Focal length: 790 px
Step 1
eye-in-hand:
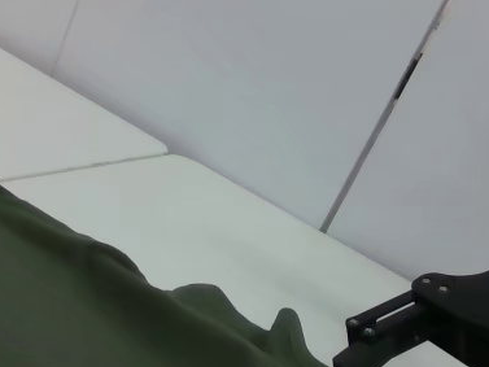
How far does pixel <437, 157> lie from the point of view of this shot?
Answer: 82.5 centimetres
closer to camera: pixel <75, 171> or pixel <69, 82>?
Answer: pixel <75, 171>
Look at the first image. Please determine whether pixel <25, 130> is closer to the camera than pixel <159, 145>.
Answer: yes
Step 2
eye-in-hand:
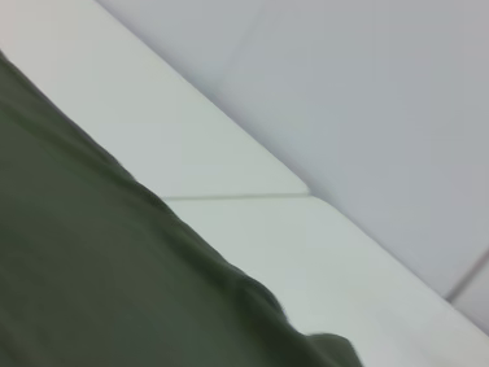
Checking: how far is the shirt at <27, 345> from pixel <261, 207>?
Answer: 41.9 centimetres
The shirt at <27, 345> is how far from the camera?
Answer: 38.8 centimetres
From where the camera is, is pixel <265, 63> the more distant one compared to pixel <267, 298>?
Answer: yes
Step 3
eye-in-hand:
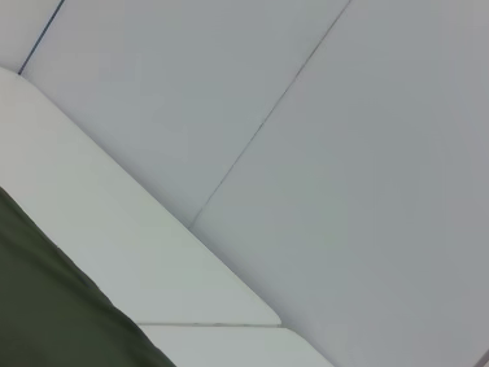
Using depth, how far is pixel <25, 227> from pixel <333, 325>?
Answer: 42.2 centimetres
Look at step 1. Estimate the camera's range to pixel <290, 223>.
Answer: 84.2 centimetres
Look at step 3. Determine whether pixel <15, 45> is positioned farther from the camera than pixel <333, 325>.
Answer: yes
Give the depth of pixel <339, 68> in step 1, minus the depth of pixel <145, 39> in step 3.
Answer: -26.1 centimetres
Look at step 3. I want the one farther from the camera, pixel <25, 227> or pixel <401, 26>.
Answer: pixel <401, 26>
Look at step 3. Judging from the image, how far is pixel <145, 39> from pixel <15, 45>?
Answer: 20.4 centimetres
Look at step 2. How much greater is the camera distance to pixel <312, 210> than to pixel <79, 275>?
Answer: 40.9 centimetres
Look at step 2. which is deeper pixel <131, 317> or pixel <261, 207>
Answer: pixel <261, 207>
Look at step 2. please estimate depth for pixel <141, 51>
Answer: 100.9 centimetres
